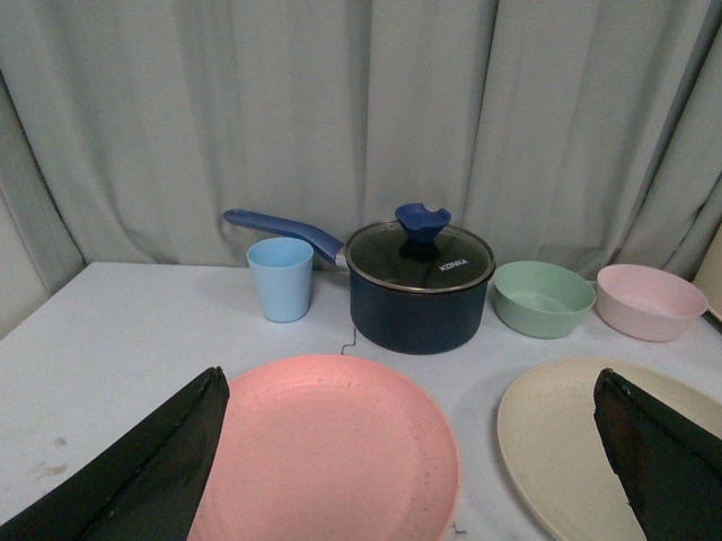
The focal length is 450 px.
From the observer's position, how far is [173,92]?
1.619ft

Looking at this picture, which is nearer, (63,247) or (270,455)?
(270,455)

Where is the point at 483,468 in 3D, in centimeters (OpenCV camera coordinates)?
(10.4, 16.3, 38.1)

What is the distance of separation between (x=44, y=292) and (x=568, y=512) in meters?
0.644

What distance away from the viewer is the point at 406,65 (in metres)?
0.473

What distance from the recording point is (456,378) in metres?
0.477

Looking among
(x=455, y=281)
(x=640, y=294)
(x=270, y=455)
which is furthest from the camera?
(x=640, y=294)

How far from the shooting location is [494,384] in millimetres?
467

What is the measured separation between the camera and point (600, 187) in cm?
56.2

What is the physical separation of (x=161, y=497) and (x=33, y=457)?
1.355 feet

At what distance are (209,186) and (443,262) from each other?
1.010 feet

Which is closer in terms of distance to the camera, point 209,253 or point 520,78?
point 520,78

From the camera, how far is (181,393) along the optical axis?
87 mm

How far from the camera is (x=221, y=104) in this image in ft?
1.701

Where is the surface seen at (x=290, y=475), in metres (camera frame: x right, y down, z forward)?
(-0.058, 0.163, 0.368)

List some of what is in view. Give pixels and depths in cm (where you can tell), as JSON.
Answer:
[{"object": "pink plate", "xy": [327, 450], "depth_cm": 38.9}, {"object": "cream plate", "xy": [558, 445]}]

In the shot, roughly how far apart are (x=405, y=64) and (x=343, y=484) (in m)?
0.411

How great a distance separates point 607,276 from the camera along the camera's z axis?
59.1 cm
